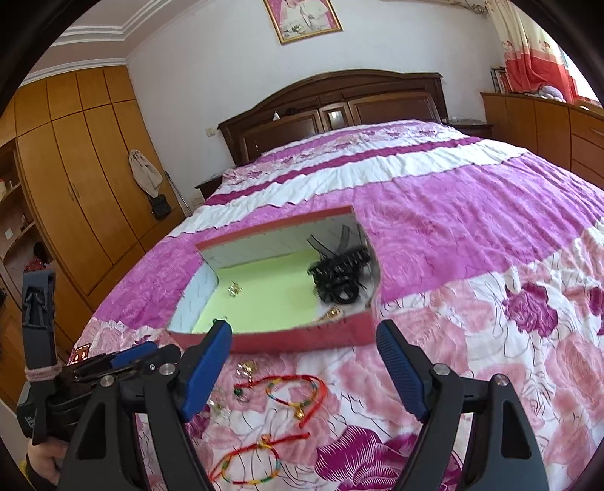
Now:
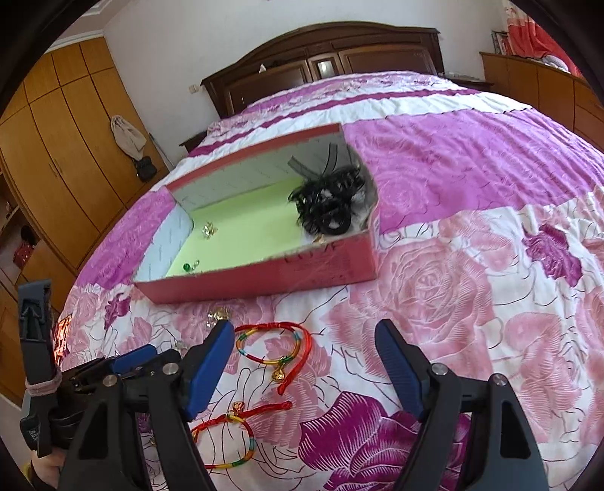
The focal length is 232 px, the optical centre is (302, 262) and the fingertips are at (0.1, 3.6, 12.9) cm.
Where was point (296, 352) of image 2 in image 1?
[314, 397]
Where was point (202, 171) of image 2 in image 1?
[230, 237]
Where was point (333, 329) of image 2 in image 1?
[342, 381]
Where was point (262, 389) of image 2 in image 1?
[286, 424]
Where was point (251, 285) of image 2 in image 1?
[277, 345]
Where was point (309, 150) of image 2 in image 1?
[325, 227]
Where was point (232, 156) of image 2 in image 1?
[258, 227]
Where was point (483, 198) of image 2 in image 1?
[470, 267]
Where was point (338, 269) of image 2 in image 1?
[347, 336]
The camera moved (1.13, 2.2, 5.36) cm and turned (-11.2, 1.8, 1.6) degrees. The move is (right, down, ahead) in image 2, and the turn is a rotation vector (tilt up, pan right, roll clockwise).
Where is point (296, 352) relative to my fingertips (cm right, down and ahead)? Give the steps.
In image 1: (314, 397)
Lens distortion: too large to triangulate
Estimated depth ≈ 15.6 cm
Right of the camera ≈ -0.4 cm
Down from the camera ≈ 6.4 cm
From the fingertips = (right, down, depth) - fingertips = (-0.4, 6.4, 15.6) - (0.1, 3.6, 12.9) = (-0.5, 2.8, 2.7) cm
Would the fingertips close on that exact spot? no
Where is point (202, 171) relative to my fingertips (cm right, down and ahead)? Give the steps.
In image 1: (230, 237)
Lens distortion: too large to triangulate
Estimated depth ≈ 28.1 cm
Right of the camera ≈ -13.8 cm
Down from the camera ≈ -12.5 cm
From the fingertips = (right, down, depth) - fingertips = (-13.8, -12.5, 28.1) - (0.1, 3.6, 12.9) = (-13.9, -16.1, 15.2) cm
Would the fingertips close on that exact spot? no
